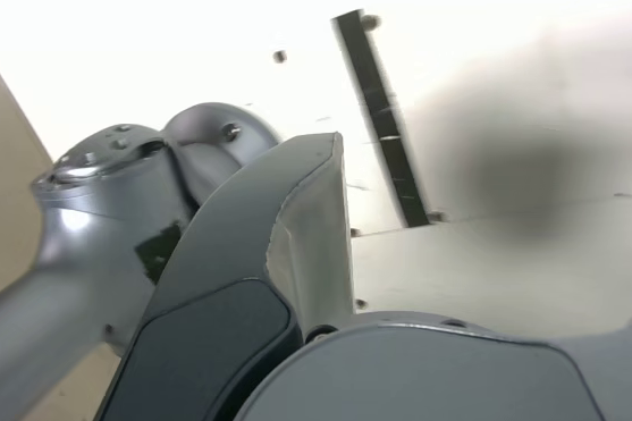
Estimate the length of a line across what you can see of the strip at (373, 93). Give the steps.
Actual span ≈ 14.9 cm
Endpoints: (346, 14), (419, 225)
Span in pixels = √((419 − 346)² + (225 − 14)²) = 223 px
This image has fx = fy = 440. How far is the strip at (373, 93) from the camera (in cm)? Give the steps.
Depth = focal length × actual span / span in pixels = 440 × 14.9 / 223 = 29.4 cm
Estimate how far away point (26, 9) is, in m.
0.320
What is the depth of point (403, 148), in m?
0.290
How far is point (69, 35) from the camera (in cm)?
32.0
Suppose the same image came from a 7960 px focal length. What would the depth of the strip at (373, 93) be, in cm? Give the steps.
Depth = focal length × actual span / span in pixels = 7960 × 14.9 / 223 = 531.9 cm
